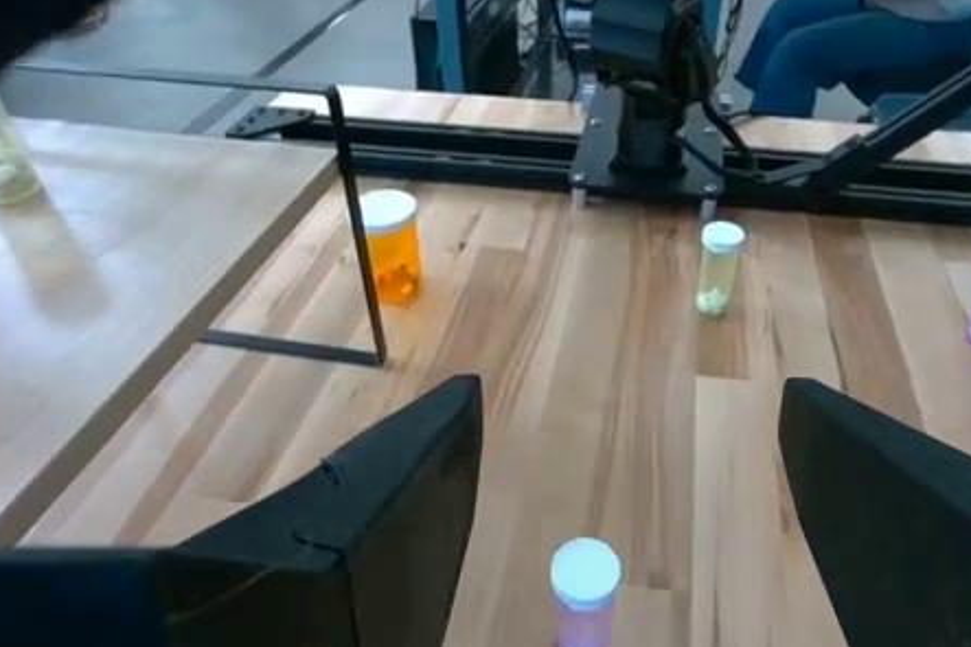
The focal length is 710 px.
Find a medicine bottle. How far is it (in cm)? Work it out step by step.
Location: (391, 246)
Opposite edges: (388, 189), (395, 302)
Apparent span = √((395 − 388)² + (302 − 189)²) = 113 px
Actual span ≈ 7.7 cm
Depth = focal length × actual span ÷ apparent span = 710 × 7.7 ÷ 113 = 48.4 cm
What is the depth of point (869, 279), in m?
0.512
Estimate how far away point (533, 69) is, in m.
2.638
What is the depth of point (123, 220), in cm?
30.1
